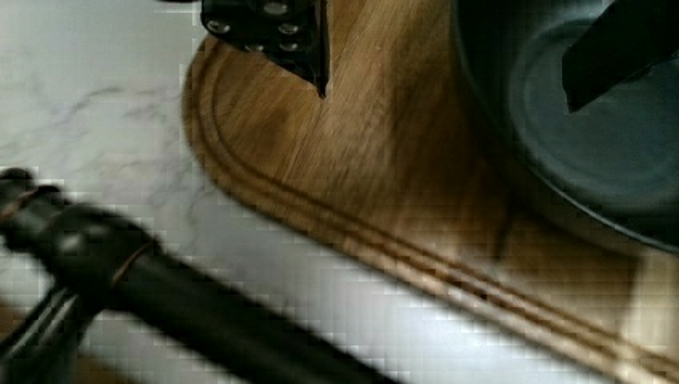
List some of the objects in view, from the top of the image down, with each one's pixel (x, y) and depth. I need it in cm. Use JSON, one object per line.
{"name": "wooden cutting board", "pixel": [386, 172], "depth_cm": 22.6}
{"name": "black pan", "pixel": [606, 173], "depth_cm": 22.3}

